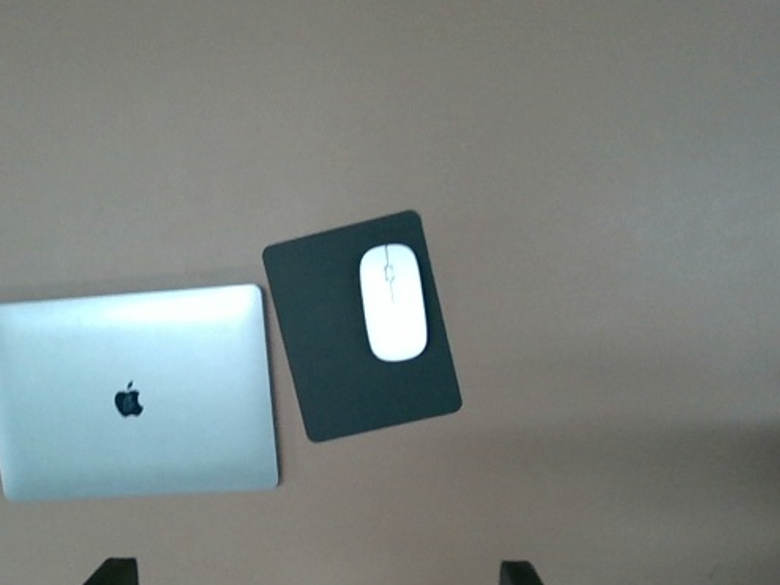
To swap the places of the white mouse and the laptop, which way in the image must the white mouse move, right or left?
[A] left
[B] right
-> [A] left
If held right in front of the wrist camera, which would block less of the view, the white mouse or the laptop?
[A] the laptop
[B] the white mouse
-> [B] the white mouse
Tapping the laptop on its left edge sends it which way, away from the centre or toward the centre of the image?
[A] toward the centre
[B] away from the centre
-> [A] toward the centre
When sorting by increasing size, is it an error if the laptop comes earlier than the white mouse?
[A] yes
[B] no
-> [A] yes
